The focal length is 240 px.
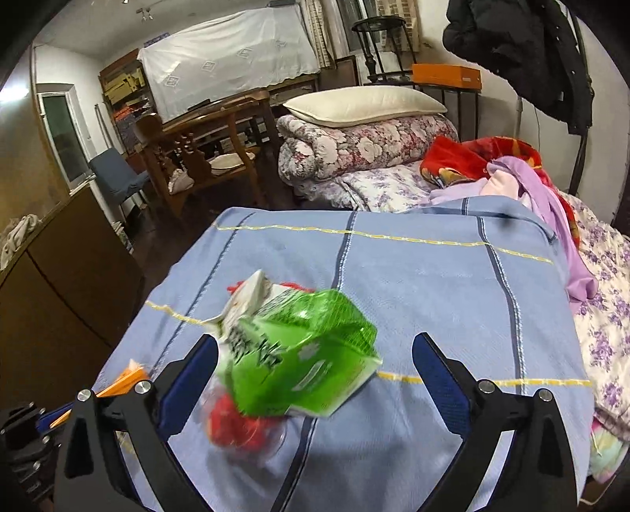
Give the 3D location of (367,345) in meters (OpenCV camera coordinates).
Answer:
(0.029, 0.043, 0.130)

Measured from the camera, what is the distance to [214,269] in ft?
0.92

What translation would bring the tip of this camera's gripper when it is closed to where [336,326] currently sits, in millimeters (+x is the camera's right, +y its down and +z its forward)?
(9, -8, -11)

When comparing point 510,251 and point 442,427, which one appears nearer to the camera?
point 442,427

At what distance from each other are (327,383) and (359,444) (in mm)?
47

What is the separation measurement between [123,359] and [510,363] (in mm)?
377

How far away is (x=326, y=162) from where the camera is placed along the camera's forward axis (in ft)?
2.53

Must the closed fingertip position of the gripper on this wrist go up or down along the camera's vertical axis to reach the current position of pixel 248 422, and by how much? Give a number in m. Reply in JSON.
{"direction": "down", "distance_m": 0.054}

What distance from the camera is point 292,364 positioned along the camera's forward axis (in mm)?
112

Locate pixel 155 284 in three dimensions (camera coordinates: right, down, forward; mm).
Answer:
(-919, 91, 1167)

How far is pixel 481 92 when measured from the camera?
0.84 metres

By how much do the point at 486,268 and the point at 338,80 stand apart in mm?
2761

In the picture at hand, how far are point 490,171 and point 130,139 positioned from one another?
3328 millimetres

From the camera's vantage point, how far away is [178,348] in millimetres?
201

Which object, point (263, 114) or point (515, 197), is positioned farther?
point (263, 114)

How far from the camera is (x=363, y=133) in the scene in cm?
78.5

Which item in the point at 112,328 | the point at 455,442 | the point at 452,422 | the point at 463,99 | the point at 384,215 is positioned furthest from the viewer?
the point at 463,99

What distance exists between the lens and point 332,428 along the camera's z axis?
5.16 inches

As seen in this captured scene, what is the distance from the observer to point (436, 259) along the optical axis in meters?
0.22

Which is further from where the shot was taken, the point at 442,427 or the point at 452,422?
the point at 442,427

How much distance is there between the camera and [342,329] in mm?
121

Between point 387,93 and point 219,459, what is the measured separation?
3.850 feet

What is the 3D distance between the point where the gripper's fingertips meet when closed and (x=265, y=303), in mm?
35

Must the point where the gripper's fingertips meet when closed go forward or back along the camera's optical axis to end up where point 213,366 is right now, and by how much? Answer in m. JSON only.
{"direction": "back", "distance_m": 0.031}

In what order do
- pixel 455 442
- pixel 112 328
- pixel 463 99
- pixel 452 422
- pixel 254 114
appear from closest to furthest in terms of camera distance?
pixel 452 422 → pixel 455 442 → pixel 112 328 → pixel 463 99 → pixel 254 114

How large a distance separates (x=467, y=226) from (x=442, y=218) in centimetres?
3.4

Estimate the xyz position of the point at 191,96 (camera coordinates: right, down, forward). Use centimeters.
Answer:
(-140.1, -192.7, 194.0)
